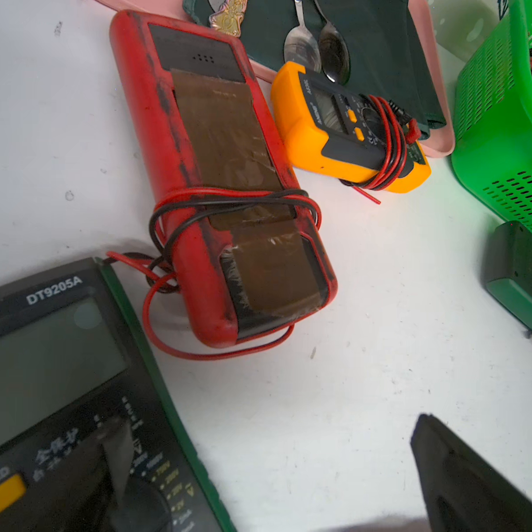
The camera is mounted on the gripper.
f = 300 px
> How much more must the gripper move forward for its fingers to be level with the black-and-green multimeter at (14, 391)? A rough figure will do.
17 mm.
> Does the red face-down multimeter at (230, 183) appear on the left or right relative to the tool tip?
Left.
> In the direction the gripper is pointing, how far off is the red face-down multimeter at (230, 183)? A rough figure will do.
98 mm.
> If the gripper were to line up with the black-and-green multimeter at (14, 391), would it shift left or right?
Left.
> If I want the jaws centered on the red face-down multimeter at (230, 183) vertically in the wrist view, how far up or down do I go? A rough figure will do.
Up: 50 mm.
